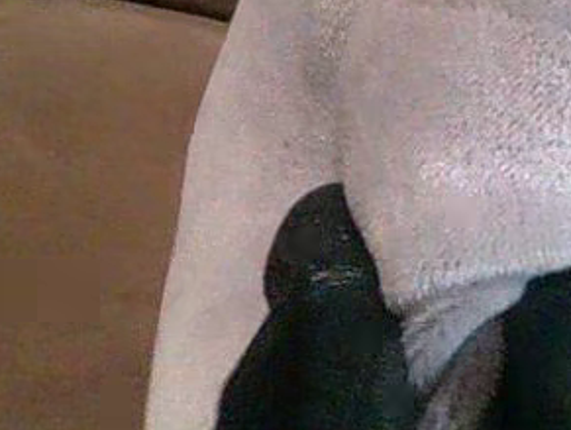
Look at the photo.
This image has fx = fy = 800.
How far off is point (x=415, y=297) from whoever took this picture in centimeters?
6.6
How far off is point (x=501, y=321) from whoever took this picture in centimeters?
6.9
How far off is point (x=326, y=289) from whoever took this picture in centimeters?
6.7
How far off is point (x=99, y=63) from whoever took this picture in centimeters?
54.9
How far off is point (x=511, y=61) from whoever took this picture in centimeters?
6.5
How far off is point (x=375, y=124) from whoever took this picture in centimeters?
7.5
